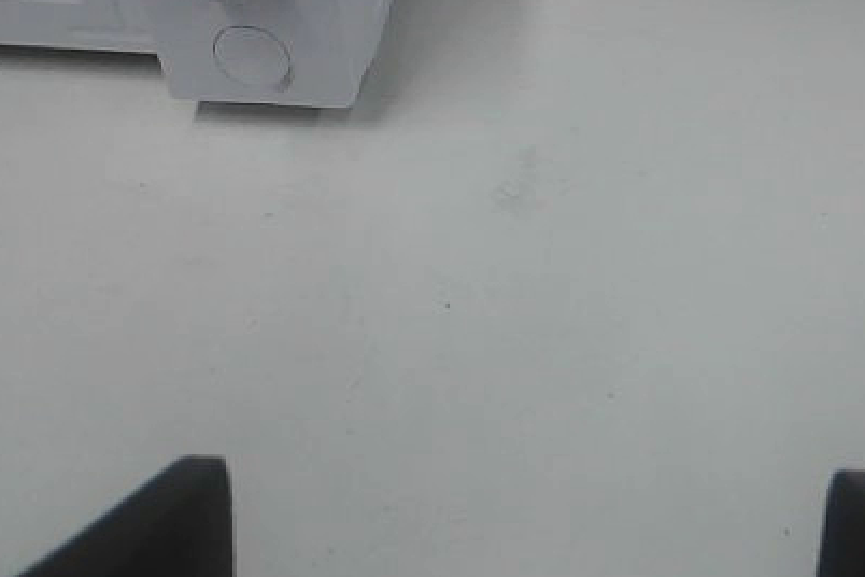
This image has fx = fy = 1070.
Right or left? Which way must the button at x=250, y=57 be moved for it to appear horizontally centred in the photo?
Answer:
right
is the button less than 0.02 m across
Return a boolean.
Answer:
False
